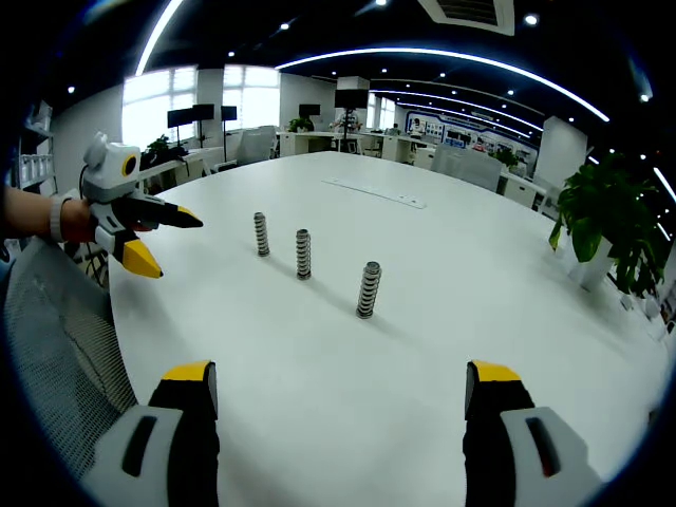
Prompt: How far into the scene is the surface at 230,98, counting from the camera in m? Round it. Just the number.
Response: 3.4

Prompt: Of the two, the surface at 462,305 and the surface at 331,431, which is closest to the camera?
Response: surface at 331,431

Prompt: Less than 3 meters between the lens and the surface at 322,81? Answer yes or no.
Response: No

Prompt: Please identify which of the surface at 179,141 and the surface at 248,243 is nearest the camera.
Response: surface at 248,243

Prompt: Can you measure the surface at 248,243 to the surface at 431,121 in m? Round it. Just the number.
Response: 8.0

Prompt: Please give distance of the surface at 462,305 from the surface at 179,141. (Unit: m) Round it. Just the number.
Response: 5.0

